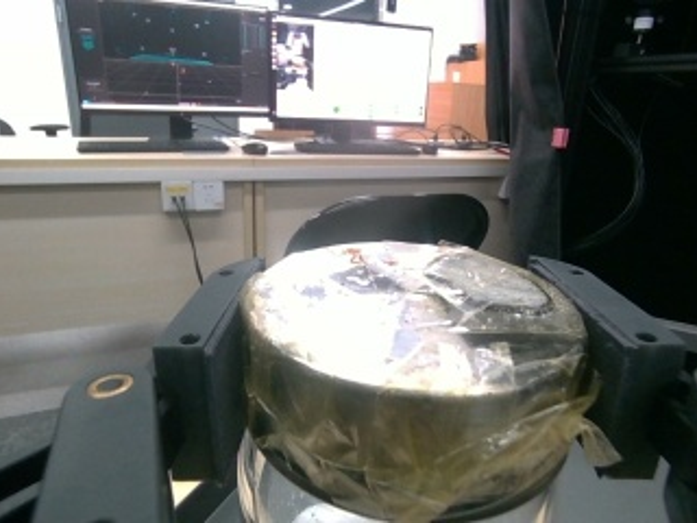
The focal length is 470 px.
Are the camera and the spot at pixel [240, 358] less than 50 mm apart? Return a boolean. False
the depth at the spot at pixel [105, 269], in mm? 1356
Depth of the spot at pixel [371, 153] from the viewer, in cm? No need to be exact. 164
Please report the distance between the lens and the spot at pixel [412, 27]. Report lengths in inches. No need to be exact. 68
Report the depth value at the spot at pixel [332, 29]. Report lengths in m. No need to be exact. 1.67
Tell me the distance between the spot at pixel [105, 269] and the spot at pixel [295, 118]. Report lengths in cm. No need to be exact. 83
